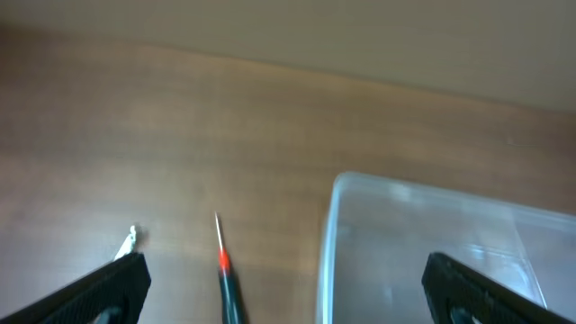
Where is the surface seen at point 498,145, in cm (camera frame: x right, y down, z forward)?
(38.0, -3.3, 52.6)

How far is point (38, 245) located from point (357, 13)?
1.798ft

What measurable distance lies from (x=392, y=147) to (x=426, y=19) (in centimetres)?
21.8

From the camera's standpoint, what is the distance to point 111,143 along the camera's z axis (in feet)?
1.37

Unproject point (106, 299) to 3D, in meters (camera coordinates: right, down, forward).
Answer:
(-0.047, 0.035, 0.074)

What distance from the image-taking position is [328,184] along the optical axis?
42.8 cm

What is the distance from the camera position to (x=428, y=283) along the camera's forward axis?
94mm

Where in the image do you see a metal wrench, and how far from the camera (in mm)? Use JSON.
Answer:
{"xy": [130, 238], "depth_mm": 344}

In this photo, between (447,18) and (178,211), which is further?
(447,18)

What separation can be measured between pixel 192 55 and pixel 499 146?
59.4 centimetres

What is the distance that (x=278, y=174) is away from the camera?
42.6cm

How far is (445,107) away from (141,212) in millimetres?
557

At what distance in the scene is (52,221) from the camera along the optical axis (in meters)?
0.34

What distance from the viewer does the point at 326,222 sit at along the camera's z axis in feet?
1.28

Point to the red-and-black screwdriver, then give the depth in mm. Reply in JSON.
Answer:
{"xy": [228, 281], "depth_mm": 325}

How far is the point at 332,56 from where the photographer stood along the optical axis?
550 mm

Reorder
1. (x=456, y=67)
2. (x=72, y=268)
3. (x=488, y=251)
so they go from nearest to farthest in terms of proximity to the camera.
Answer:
1. (x=72, y=268)
2. (x=488, y=251)
3. (x=456, y=67)

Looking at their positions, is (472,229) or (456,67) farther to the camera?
(456,67)

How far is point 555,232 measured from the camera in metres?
0.34
